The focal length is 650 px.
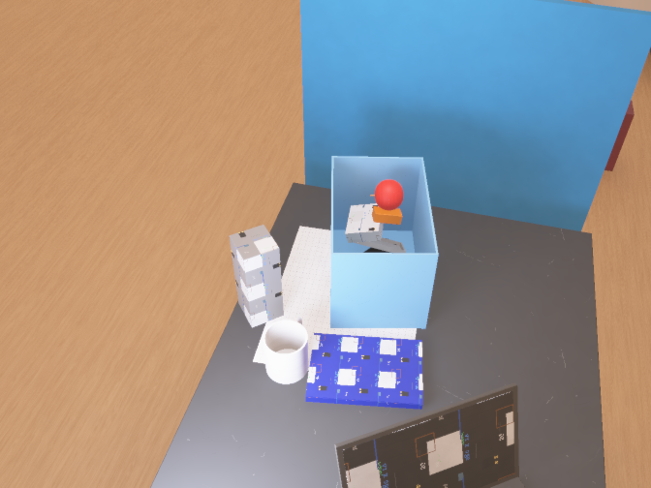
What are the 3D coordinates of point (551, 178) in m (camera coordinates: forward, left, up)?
(1.660, -0.586, 0.169)

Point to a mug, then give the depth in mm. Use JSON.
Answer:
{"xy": [285, 343], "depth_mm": 1306}

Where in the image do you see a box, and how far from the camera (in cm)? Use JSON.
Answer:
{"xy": [258, 274], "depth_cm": 126.7}

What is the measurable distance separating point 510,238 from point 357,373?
0.549 metres

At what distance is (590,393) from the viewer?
4.082ft

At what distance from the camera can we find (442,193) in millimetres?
1785

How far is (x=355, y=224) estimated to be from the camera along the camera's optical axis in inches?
55.65

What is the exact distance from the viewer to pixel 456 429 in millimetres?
1030

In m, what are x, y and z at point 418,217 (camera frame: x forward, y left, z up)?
(1.450, -0.209, 0.059)

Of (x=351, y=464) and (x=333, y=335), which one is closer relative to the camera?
(x=351, y=464)

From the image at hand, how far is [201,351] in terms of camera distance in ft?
7.702

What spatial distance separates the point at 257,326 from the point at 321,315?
0.444 feet

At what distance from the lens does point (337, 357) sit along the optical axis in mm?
1289

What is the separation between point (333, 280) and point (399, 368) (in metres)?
0.216

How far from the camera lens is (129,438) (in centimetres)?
211.1

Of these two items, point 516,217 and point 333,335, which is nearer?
point 333,335

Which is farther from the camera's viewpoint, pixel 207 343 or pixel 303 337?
pixel 207 343

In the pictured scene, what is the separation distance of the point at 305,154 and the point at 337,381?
76.6cm

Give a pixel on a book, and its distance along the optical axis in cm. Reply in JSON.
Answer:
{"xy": [365, 371], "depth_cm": 126.5}

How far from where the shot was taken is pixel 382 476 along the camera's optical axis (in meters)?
1.014

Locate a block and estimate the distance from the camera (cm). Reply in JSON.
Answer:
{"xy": [387, 216], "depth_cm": 138.9}
